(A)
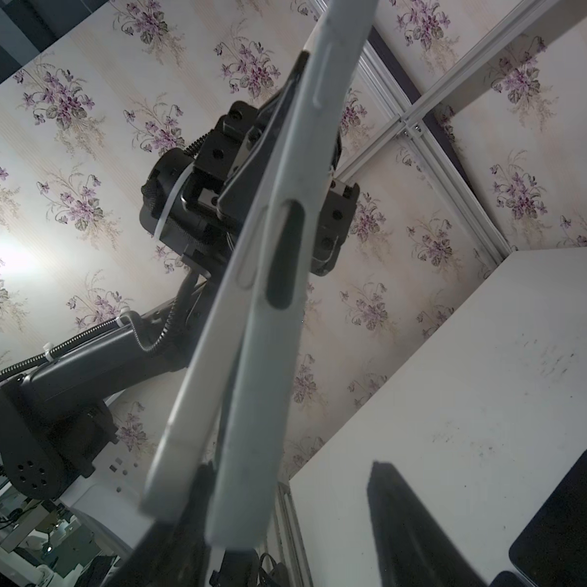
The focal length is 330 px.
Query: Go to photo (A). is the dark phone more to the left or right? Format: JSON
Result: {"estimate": "right"}
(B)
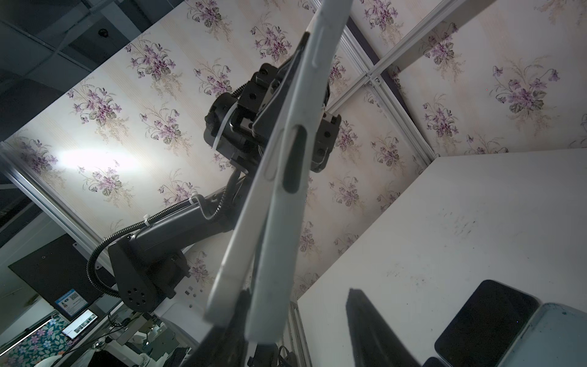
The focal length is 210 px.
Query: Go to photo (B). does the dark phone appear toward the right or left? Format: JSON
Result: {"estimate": "right"}
